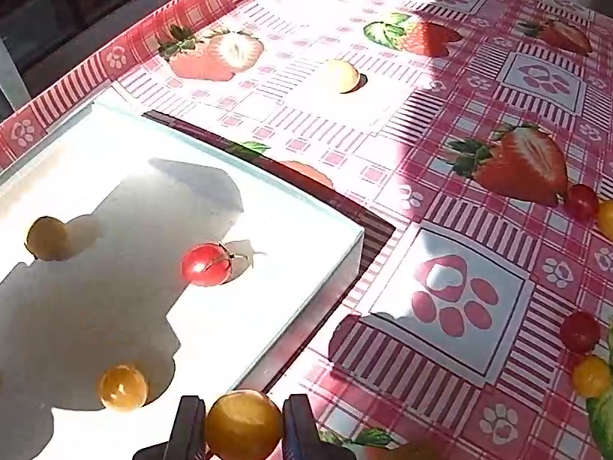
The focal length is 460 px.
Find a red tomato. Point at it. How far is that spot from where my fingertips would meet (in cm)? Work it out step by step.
Where the fingertips would meet: at (243, 421), depth ≈ 12.9 cm
Red tomato: at (208, 264), depth ≈ 21.5 cm
Forward = object depth − fingertip depth = 21.5 − 12.9 = 8.6 cm
Right of the fingertips ≈ -1.6 cm
Down from the fingertips ≈ -5.0 cm
Straight-line distance = √(forward² + right² + down²) = √(8.6² + (-1.6)² + (-5.0)²) = 10.1 cm
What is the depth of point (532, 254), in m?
0.21
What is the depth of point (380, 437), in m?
0.18
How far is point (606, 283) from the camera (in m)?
0.19
